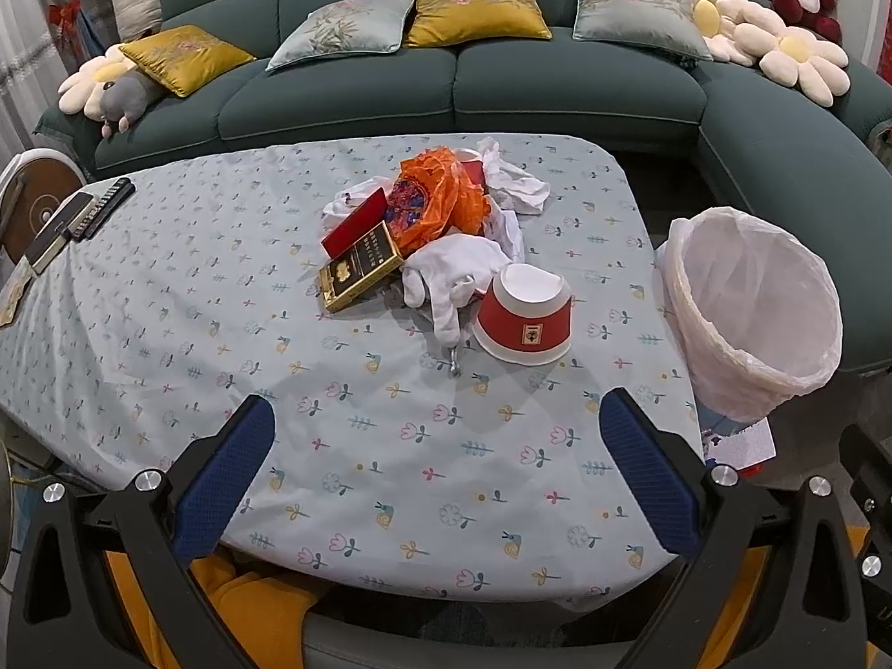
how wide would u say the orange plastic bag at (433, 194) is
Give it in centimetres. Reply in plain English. The estimated width of the orange plastic bag at (433, 194) is 10.4cm.
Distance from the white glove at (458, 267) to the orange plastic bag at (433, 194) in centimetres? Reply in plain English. The distance separating the orange plastic bag at (433, 194) and the white glove at (458, 267) is roughly 7.7cm.
